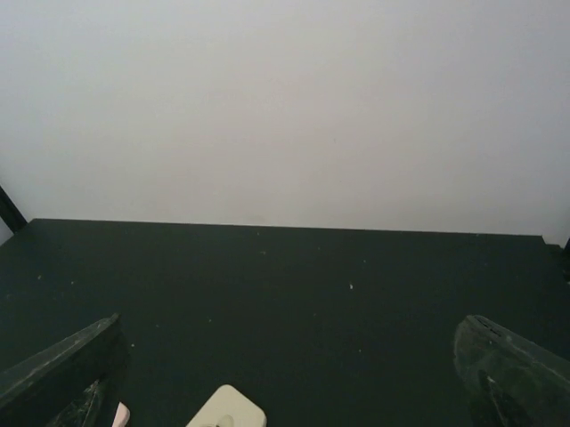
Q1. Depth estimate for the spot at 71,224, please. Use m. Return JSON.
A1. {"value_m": 0.822}

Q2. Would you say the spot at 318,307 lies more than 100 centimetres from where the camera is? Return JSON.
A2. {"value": false}

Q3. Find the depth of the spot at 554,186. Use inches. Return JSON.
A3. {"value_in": 21.0}

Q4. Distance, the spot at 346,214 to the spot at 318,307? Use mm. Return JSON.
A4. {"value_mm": 201}

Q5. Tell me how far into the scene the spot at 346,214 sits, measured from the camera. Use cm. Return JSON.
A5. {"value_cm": 65.8}

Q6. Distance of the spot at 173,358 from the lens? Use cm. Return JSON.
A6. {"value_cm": 49.8}

